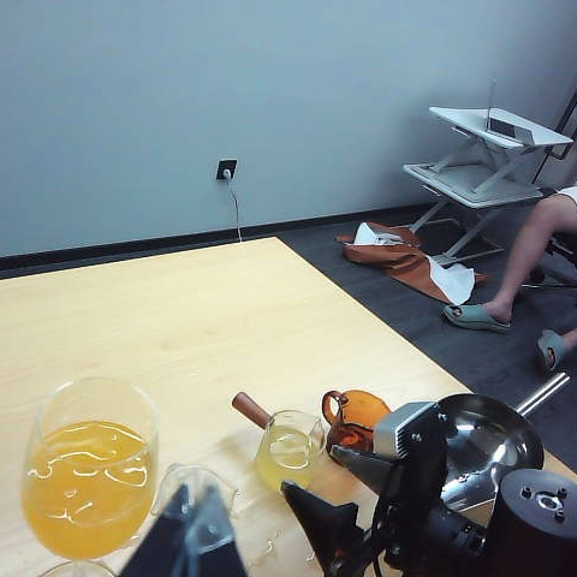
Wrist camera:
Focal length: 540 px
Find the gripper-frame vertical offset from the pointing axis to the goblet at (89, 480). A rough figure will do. Shift 6 in down.
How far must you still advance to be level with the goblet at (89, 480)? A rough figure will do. Close to 5 in.
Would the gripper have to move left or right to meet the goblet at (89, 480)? Left!
